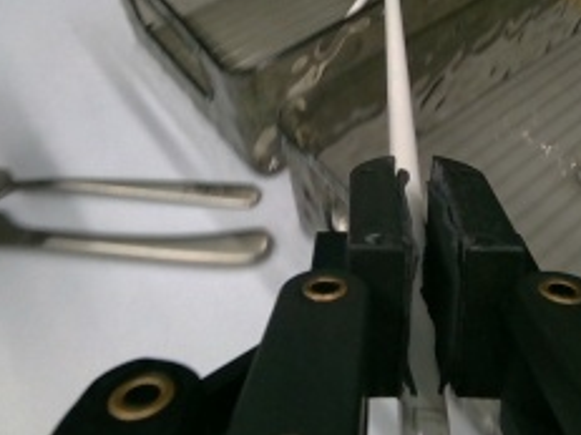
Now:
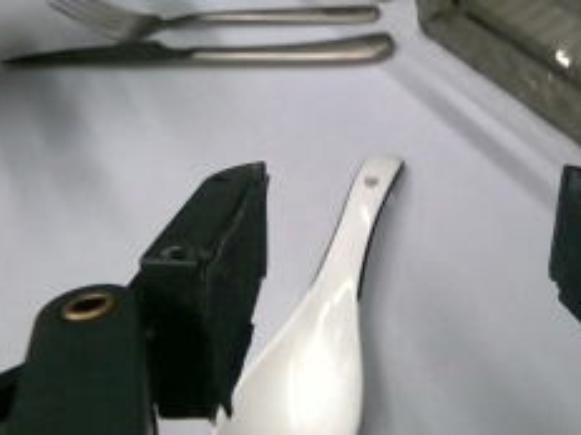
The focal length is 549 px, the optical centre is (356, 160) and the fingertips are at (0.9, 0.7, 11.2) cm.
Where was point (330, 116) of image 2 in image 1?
[197, 341]
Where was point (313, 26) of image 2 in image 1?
[186, 208]
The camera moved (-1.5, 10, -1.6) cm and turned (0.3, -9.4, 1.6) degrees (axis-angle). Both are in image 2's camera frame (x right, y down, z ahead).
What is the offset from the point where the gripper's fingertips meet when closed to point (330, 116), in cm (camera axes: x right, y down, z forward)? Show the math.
Same point in image 1: (197, 341)
Lens distortion: small
With the camera's turn undone = (197, 341) rotated by (-0.3, 9.4, -1.6) degrees = (296, 341)
Disparity in y = 341 − 116 = 225 px
Pixels from centre = 341 − 160 = 181 px
Depth = (focal length × move down − pixels from centre × move ahead) ÷ disparity = (549 × 10 − 181 × (-1.6)) ÷ 225 = (5490 − (-289.6)) ÷ 225 = 5779.6 ÷ 225 = 25.7 cm
Right of the camera = (x − centre x) × depth ÷ focal length = (330 − 356) × 25.7 ÷ 549 = -1.2 cm
Down from the camera = (y − centre y) × depth ÷ focal length = (116 − 160) × 25.7 ÷ 549 = -2.1 cm
Offset = (right, down, depth) − fingertips = (-1.2, -2.1, 25.7) − (0.9, 0.7, 11.2) = (-2.1, -2.8, 14.5) cm
If I closed now, would that point be between the fingertips? no
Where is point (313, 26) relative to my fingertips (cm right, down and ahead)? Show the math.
Same point in image 1: (186, 208)
Lens distortion: small
With the camera's turn undone = (186, 208) rotated by (-0.3, 9.4, -1.6) degrees = (282, 212)
Disparity in y = 212 − 26 = 186 px
Pixels from centre = 212 − 160 = 52 px
Depth = (focal length × move down − pixels from centre × move ahead) ÷ disparity = (549 × 10 − 52 × (-1.6)) ÷ 186 = (5490 − (-83.2)) ÷ 186 = 5573.2 ÷ 186 = 30.0 cm
Right of the camera = (x − centre x) × depth ÷ focal length = (313 − 356) × 30.0 ÷ 549 = -2.3 cm
Down from the camera = (y − centre y) × depth ÷ focal length = (26 − 160) × 30.0 ÷ 549 = -7.3 cm
Offset = (right, down, depth) − fingertips = (-2.3, -7.3, 30.0) − (0.9, 0.7, 11.2) = (-3.2, -8.0, 18.8) cm
If I closed now, would that point be between the fingertips? no
